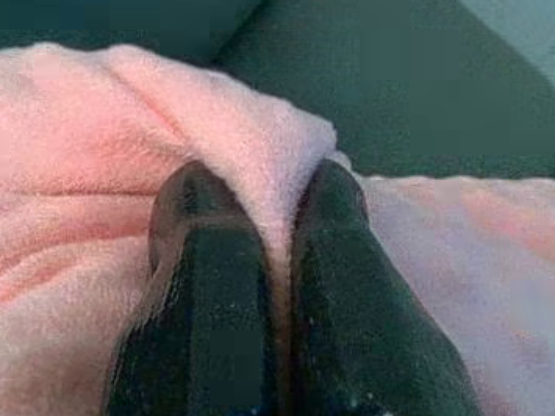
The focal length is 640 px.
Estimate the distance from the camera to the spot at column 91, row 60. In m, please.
about 0.120 metres
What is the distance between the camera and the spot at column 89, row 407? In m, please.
about 0.070 metres
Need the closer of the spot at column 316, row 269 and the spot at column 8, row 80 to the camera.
the spot at column 316, row 269
